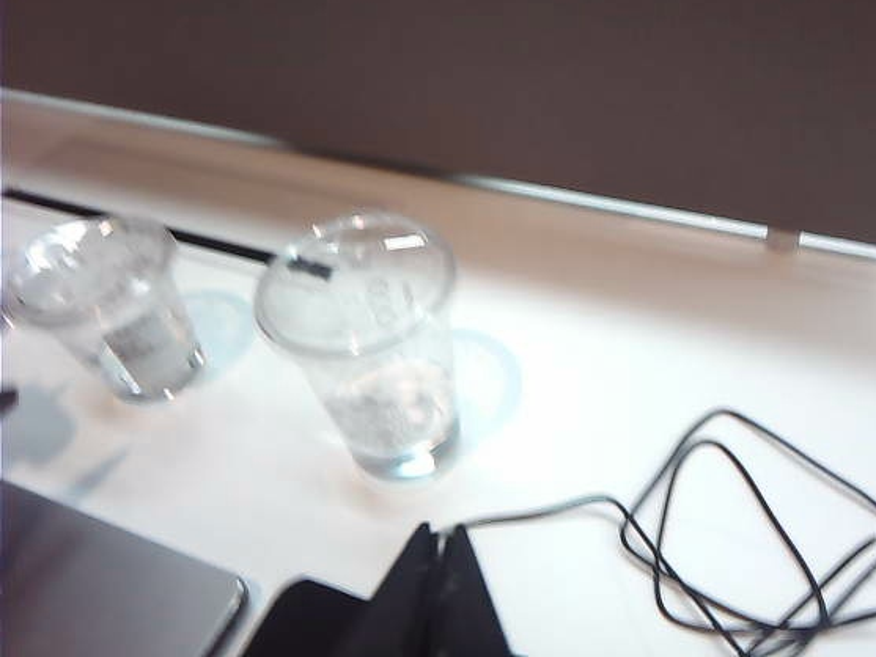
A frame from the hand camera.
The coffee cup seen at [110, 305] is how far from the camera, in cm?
41 cm.

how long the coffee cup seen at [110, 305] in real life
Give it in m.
0.12 m.

